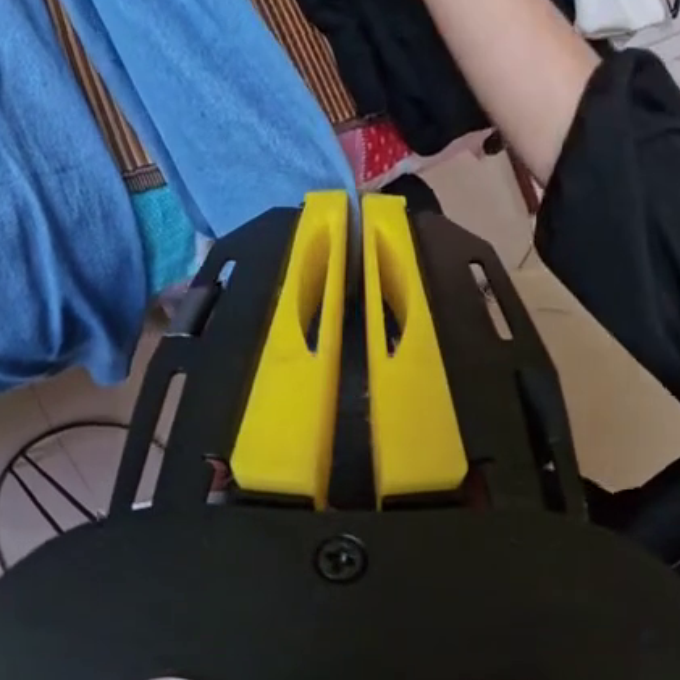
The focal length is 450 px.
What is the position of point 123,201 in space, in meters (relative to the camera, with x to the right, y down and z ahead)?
(-0.151, -0.088, 0.285)

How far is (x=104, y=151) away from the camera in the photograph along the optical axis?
26.7 centimetres

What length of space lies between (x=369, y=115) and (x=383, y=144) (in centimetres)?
5.3

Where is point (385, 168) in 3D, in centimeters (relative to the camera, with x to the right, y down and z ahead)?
(5.8, -21.5, 54.9)

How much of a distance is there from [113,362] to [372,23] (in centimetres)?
43.2

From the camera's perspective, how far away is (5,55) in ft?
0.69

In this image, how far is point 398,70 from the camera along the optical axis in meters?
0.44

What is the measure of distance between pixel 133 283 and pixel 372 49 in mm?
363

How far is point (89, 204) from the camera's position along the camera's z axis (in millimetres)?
268

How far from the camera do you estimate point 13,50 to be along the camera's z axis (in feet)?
0.70

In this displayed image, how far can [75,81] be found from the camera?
0.24 m

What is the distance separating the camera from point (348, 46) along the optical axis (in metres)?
0.43

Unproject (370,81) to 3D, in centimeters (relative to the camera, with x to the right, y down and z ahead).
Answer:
(3.3, -28.5, 45.2)

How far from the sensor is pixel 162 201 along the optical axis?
31.5 cm

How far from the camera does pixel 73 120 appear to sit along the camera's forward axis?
248mm
